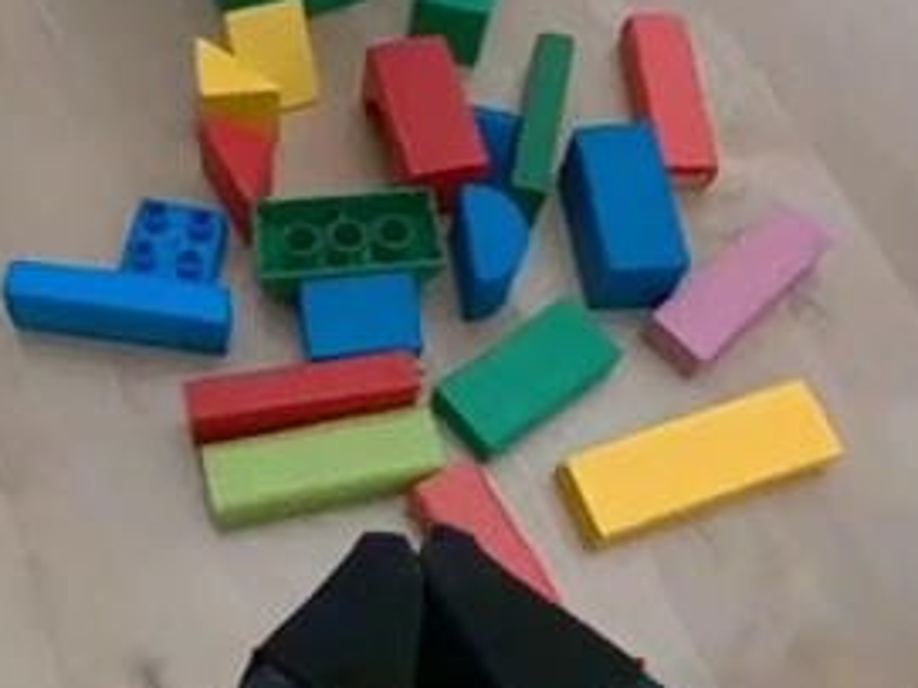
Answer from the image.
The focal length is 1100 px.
### If I'm facing the camera, should I look to my left or right of the yellow bar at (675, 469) to find the long green block at (293, 472)? Answer in JSON.
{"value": "right"}

### Which of the long green block at (293, 472) or the stray blue block at (618, 184) would a right-to-left scan of the image pass over second? Answer in JSON.
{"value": "the long green block"}

### Sweeping your eyes across from the right edge, would the stray blue block at (618, 184) be seen after or before the midpoint? Answer in JSON.
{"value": "before"}

